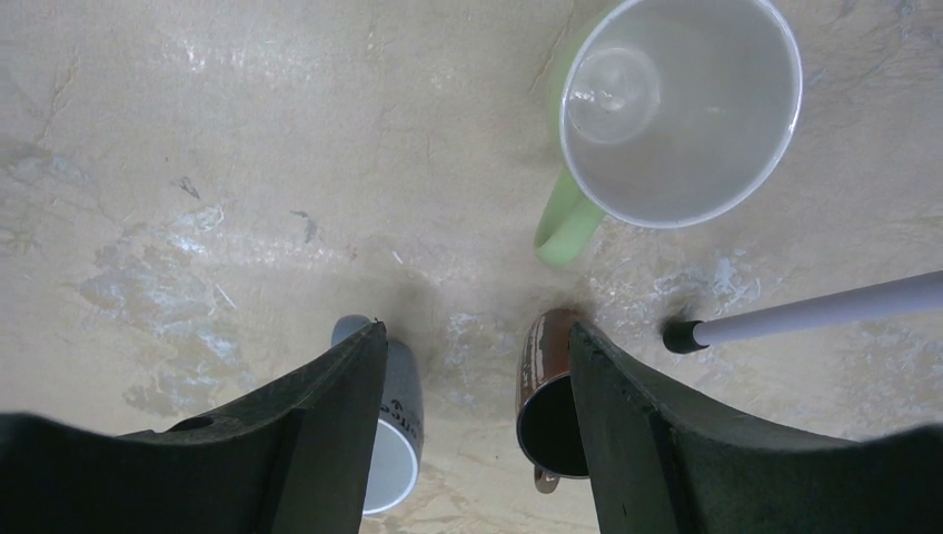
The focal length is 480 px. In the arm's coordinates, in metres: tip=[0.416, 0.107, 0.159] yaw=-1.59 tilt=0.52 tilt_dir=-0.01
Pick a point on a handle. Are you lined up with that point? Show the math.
Handle: at (571, 219)
Spot straight below the gripper: (477, 245)
Gap right in the picture ≈ 0.037 m
Gap up in the picture ≈ 0.033 m
Picture right, in the arm's axes = (cos(yaw), sin(yaw)) = (cos(-1.59), sin(-1.59)) = (-0.019, -1.000)
Picture up, in the arm's axes = (-sin(yaw), cos(yaw)) = (1.000, -0.019)
Move = gap right * picture right + gap up * picture up = 0.037 * (-0.019, -1.000) + 0.033 * (1.000, -0.019) = (0.032, -0.038) m
New position = tip + move = (0.416, 0.107) + (0.032, -0.038) = (0.448, 0.069) m
Length of the move = sqrt(0.032^2 + (-0.038)^2) = 0.050 m
Lined up (within 0.02 m)? 0.050 >= 0.02, so no
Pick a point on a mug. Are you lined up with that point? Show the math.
Mug: at (676, 82)
Spot straight below the gripper: (477, 245)
Gap right in the picture ≈ 0.101 m
Gap up in the picture ≈ 0.089 m
Picture right, in the arm's axes = (cos(yaw), sin(yaw)) = (cos(-1.59), sin(-1.59)) = (-0.019, -1.000)
Picture up, in the arm's axes = (-sin(yaw), cos(yaw)) = (1.000, -0.019)
Move = gap right * picture right + gap up * picture up = 0.101 * (-0.019, -1.000) + 0.089 * (1.000, -0.019) = (0.087, -0.103) m
New position = tip + move = (0.416, 0.107) + (0.087, -0.103) = (0.503, 0.004) m
Length of the move = sqrt(0.087^2 + (-0.103)^2) = 0.135 m
Lined up (within 0.02 m)? 0.135 >= 0.02, so no
